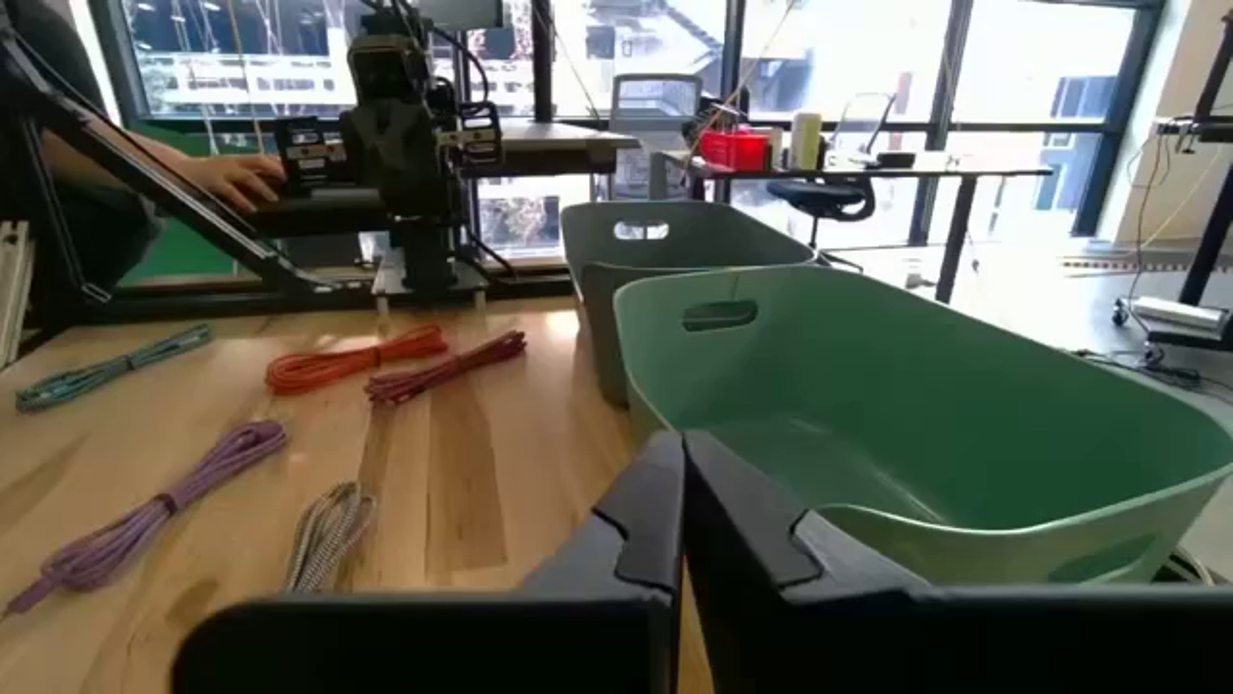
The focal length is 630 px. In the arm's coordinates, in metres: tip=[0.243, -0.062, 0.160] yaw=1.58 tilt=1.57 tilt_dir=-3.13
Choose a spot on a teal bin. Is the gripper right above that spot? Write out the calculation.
Teal bin: at (1008, 465)
Where the gripper would land: below the image
Gap right in the image ≈ 0.197 m
Gap up in the image ≈ 0.201 m
Image right, in the arm's axes = (cos(yaw), sin(yaw)) = (cos(1.58), sin(1.58)) = (-0.009, 1.000)
Image up, in the arm's axes = (-sin(yaw), cos(yaw)) = (-1.000, -0.009)
Move = gap right × image right + gap up × image up = 0.197 × (-0.009, 1.000) + 0.201 × (-1.000, -0.009) = (-0.203, 0.195) m
New position = tip + move = (0.243, -0.062) + (-0.203, 0.195) = (0.040, 0.133) m
Length of the move = √((-0.203)² + 0.195²) = 0.281 m
Lined up (within 0.02 m)? 0.281 ≥ 0.02, so no
